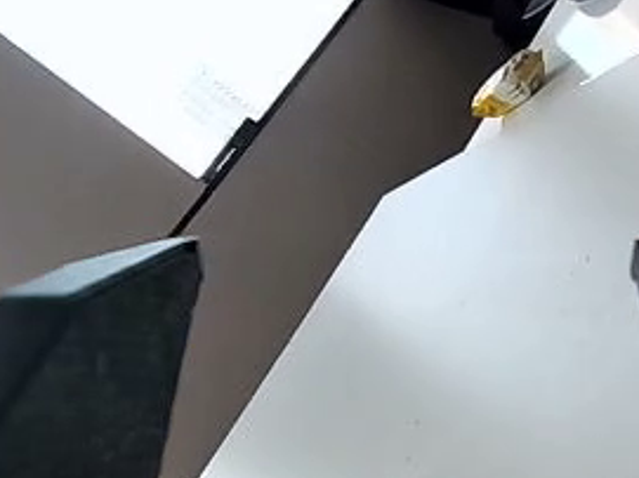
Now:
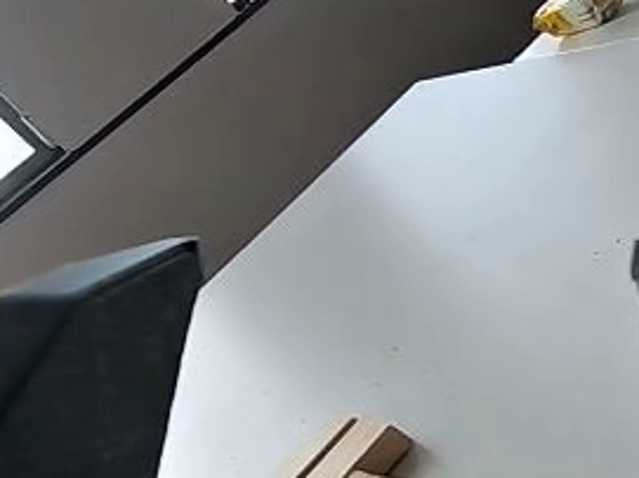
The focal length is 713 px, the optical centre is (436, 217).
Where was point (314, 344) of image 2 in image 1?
[341, 453]
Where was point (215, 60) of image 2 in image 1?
[194, 233]
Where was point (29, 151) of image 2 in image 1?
hidden
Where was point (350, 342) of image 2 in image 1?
[374, 438]
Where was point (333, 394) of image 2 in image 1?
out of view
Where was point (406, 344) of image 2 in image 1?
[426, 419]
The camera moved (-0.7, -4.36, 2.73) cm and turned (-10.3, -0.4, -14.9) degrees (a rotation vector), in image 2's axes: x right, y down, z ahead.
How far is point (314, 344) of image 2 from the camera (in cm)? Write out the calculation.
Same point in image 1: (341, 453)
Lens distortion: small
Corrected for the turn = (341, 453) rotated by (10.3, 0.4, 14.9) degrees = (310, 289)
Disparity in y = 289 - 344 = -55 px
Pixels from centre = 289 - 217 = 72 px
Depth = (focal length * move down - pixels from centre * move ahead) / disparity = (713 * (-4.36) - 72 * 2.73) / (-55) = (-3108.68 - 196.56) / (-55) = -3305.24 / (-55) = 60.1 cm
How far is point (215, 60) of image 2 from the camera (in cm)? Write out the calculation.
Same point in image 1: (194, 233)
Lens distortion: small
Corrected for the turn = (194, 233) rotated by (10.3, 0.4, 14.9) degrees = (216, 42)
Disparity in y = 42 - 60 = -18 px
Pixels from centre = 42 - 217 = -175 px
Depth = (focal length * move down - pixels from centre * move ahead) / disparity = (713 * (-4.36) - (-175) * 2.73) / (-18) = (-3108.68 - (-477.75)) / (-18) = -2630.93 / (-18) = 146.2 cm
